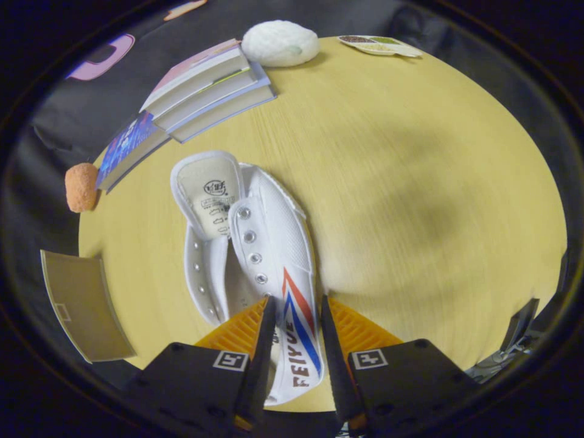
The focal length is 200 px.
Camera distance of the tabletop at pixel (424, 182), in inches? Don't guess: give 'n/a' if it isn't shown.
6.3 inches

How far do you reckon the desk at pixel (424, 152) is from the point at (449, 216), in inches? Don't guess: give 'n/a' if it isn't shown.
3.2 inches

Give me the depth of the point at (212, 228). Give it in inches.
6.0 inches

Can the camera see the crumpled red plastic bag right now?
no

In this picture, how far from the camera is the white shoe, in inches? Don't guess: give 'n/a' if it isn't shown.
5.8 inches

